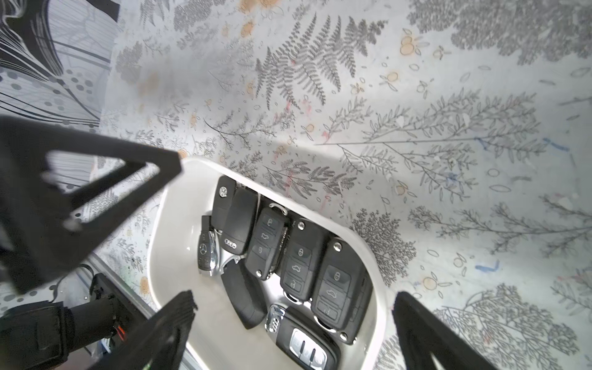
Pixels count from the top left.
Vertically, in the gripper's view, how far is the black car key at <307, 344> from the jaws' center line (centimetres)? Positive means up. -> -12.3
The black car key at <307, 344> on the left side of the tool? (Y/N) -> N
What is the projected distance from the fingertips to the black car key at <307, 344> along the approach direction (centimetres)? -> 4.8
